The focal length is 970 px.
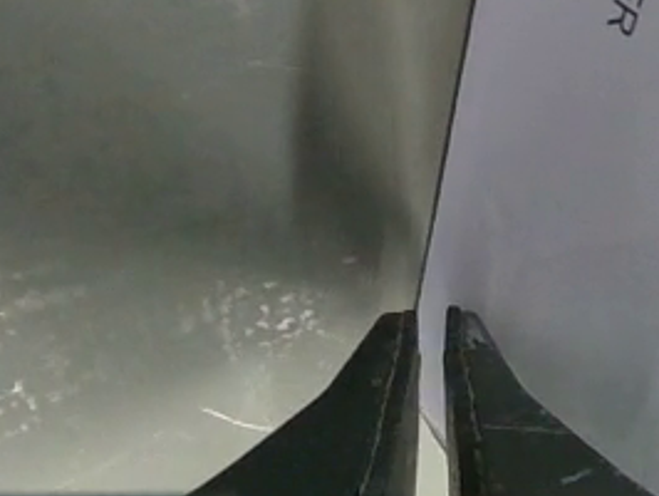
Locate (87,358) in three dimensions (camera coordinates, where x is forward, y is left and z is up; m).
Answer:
(0.132, 0.032, -0.014)

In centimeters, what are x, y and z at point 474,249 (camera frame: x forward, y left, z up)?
(13.8, -2.1, 0.0)

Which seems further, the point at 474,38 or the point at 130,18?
the point at 474,38

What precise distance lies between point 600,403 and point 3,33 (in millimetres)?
81

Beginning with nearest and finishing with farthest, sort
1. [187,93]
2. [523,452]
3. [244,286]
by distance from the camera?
[523,452], [187,93], [244,286]

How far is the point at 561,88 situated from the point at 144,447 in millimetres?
83

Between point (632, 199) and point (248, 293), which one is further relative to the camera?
point (248, 293)

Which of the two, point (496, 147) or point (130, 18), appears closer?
point (130, 18)

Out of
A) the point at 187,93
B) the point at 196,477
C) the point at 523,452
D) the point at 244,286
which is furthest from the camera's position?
the point at 196,477

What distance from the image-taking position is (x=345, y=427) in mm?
97

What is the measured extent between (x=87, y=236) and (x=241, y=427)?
5.4 centimetres

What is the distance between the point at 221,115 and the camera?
0.382ft

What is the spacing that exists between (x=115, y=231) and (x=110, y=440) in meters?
0.039

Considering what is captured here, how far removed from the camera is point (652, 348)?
109 mm

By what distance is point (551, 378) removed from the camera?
0.129 m

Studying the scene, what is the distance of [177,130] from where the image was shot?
11.5cm

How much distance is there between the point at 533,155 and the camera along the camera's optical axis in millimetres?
118

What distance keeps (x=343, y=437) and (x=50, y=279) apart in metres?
0.045

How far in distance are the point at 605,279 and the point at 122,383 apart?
0.224ft

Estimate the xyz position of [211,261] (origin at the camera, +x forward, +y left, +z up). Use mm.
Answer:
(132, 15, -2)

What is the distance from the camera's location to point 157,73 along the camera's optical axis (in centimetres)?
10.8

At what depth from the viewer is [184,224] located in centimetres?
12.5

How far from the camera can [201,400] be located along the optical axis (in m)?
0.150
